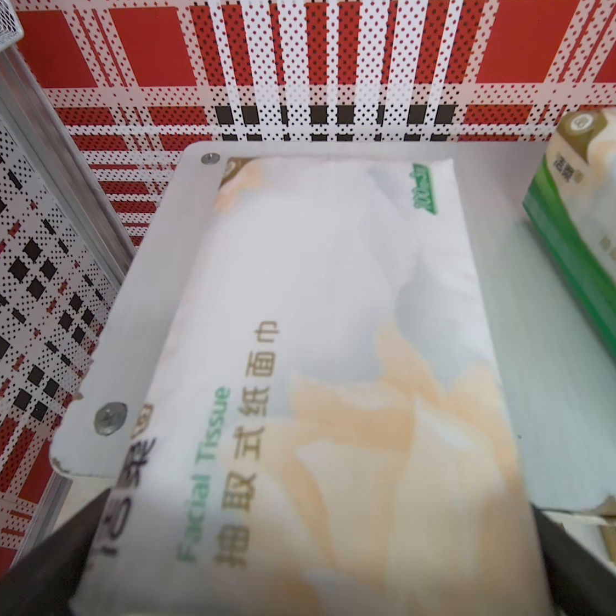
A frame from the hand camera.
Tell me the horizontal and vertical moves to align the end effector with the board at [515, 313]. Translate 9.1 centimeters to the right and 0.9 centimeters up.
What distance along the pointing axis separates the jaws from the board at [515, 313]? About 7.8 centimeters, forward only.
